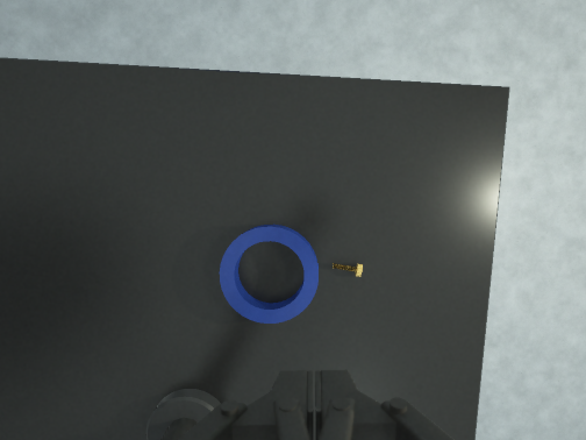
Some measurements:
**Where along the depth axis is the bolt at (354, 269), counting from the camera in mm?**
419

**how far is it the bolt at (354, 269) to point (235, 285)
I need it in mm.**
132

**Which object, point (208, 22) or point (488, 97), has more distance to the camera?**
point (208, 22)

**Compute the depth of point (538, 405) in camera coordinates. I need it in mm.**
1167

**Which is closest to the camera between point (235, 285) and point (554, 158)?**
point (235, 285)

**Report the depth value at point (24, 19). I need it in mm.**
1145

